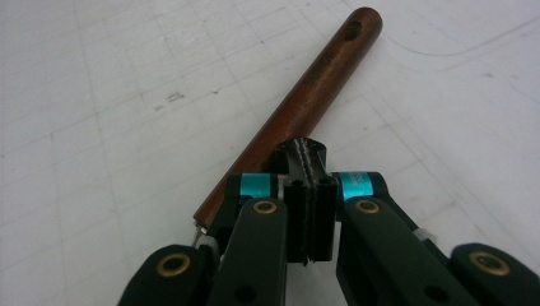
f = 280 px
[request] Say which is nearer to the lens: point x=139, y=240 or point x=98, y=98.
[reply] Point x=139, y=240
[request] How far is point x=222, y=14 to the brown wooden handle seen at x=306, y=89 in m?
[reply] 0.103 meters
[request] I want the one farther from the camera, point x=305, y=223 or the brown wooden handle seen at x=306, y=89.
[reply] The brown wooden handle seen at x=306, y=89
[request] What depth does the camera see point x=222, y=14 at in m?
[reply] 0.168 meters
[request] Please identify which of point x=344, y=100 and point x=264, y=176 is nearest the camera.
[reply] Point x=264, y=176
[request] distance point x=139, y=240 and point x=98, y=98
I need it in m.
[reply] 0.083 meters
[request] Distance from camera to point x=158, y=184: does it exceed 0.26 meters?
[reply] No
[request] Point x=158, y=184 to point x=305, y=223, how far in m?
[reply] 0.072 meters
